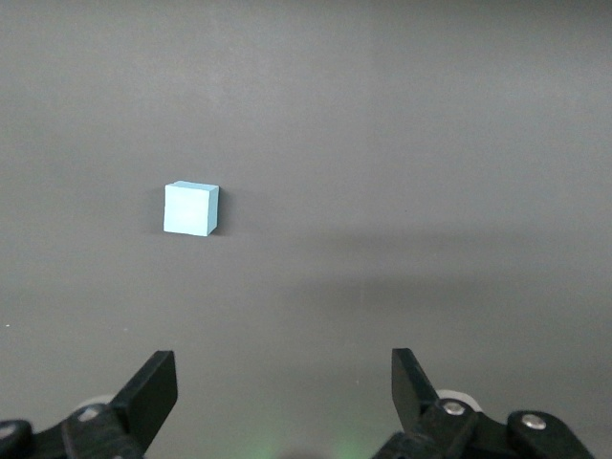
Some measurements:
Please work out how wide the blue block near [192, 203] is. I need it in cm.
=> Approx. 7 centimetres.
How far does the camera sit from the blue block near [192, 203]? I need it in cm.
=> Approx. 49 centimetres.
